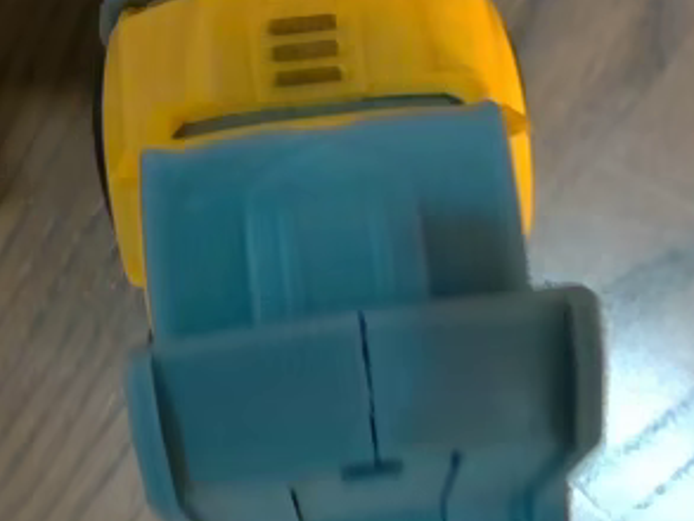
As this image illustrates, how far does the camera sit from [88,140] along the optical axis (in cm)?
13.6

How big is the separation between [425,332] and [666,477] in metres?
0.122

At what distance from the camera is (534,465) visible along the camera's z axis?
0.079 m

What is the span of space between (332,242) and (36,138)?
8.3cm

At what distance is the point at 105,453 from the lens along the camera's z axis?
0.154 meters

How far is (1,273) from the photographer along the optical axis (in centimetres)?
14.2

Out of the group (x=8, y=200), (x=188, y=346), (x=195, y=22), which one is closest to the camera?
(x=188, y=346)

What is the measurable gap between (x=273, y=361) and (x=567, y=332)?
2.7 cm

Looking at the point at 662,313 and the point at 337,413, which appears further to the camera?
the point at 662,313

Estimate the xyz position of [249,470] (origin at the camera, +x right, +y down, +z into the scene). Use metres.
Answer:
(-0.009, 0.020, 0.074)

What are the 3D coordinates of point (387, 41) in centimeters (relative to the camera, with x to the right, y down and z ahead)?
(0.5, -2.6, 9.2)

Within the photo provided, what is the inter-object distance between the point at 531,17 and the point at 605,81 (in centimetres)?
1.8

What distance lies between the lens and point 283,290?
0.245 ft

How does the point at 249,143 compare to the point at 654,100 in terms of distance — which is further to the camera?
the point at 654,100

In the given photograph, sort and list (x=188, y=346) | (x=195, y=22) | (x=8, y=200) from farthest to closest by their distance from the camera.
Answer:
1. (x=8, y=200)
2. (x=195, y=22)
3. (x=188, y=346)

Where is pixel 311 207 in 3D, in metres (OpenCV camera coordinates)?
(-0.004, -0.005, 0.075)

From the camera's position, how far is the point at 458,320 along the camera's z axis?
0.072 meters

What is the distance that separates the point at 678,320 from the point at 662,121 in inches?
1.62

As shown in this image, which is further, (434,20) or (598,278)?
(598,278)

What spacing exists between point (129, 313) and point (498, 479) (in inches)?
3.47

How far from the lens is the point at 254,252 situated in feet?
0.246

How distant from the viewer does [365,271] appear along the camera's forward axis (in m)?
0.075

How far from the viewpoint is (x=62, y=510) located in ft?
0.516
